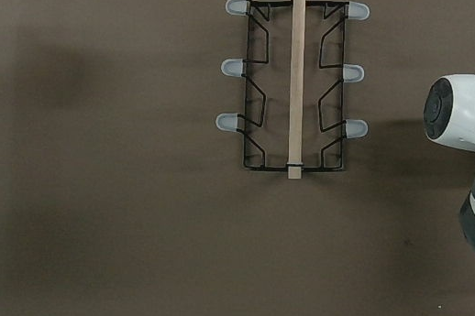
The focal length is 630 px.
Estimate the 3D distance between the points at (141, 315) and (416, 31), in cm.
52.8
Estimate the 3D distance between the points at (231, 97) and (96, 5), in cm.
22.9
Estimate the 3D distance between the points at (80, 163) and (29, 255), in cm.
13.4
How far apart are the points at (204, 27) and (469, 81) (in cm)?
37.4
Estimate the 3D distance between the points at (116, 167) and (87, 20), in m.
0.207
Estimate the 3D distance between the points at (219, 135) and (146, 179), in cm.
11.5
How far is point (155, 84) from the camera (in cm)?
85.4
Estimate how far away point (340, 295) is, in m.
0.825
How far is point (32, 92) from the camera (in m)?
0.848
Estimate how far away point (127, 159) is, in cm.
84.7
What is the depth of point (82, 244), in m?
0.838
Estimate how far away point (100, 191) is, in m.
0.842
